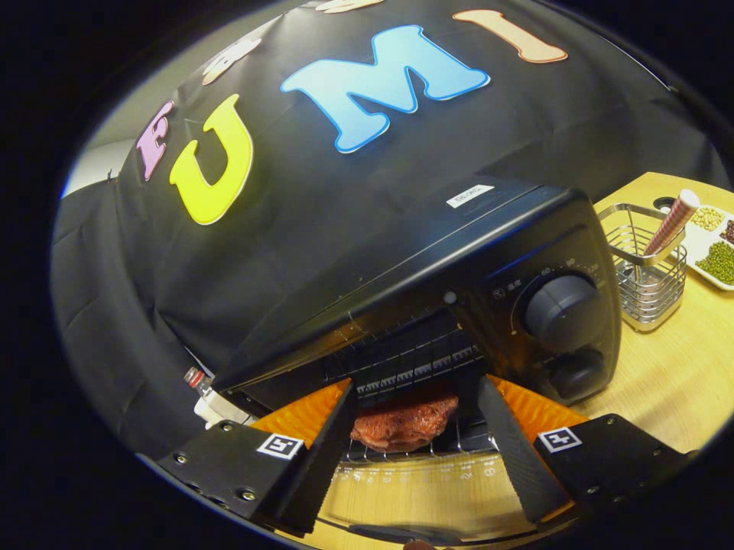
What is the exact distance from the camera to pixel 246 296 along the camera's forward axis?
567mm

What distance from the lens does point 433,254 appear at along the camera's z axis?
0.10 m

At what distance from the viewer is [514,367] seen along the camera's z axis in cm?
10.3

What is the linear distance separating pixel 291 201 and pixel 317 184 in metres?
0.07

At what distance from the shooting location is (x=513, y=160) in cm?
33.0

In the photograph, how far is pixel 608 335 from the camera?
0.277 feet

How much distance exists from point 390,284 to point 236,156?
548mm

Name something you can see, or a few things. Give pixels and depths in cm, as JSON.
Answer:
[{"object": "open electric oven", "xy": [456, 283], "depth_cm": 8.7}]

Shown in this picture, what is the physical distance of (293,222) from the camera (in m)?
0.48

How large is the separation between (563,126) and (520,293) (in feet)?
1.56

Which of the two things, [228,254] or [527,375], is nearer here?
[527,375]

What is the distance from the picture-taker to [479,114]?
311 mm

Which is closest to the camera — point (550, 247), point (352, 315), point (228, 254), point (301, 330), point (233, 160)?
point (550, 247)

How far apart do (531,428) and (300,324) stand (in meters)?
0.14

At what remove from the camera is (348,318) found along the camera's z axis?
0.10 m

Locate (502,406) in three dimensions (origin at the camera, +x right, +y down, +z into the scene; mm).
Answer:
(61, 71, 87)

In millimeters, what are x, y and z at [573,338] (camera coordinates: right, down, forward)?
(87, 32, 75)

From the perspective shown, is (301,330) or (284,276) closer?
(301,330)
